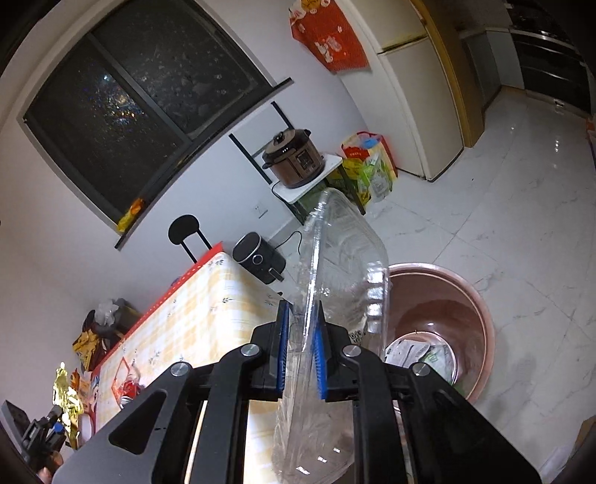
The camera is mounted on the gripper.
How far does pixel (133, 377) lie from the point of view of this shot?
A) 222 cm
B) 106 cm
C) 24 cm
D) 51 cm
Answer: D) 51 cm
Could you estimate how far pixel (173, 171) is from the camera?
A) 122 cm
B) 391 cm
C) 218 cm
D) 68 cm
Answer: A) 122 cm
Pixel (338, 330) further away than pixel (371, 159)?
A) No
B) Yes
Answer: A) No
For this image, is pixel (487, 169) less than 40 cm away from the camera?
A) Yes
B) No
Answer: B) No
What's the depth to pixel (174, 250)?
A) 32 cm
B) 67 cm
C) 142 cm
D) 15 cm
Answer: C) 142 cm
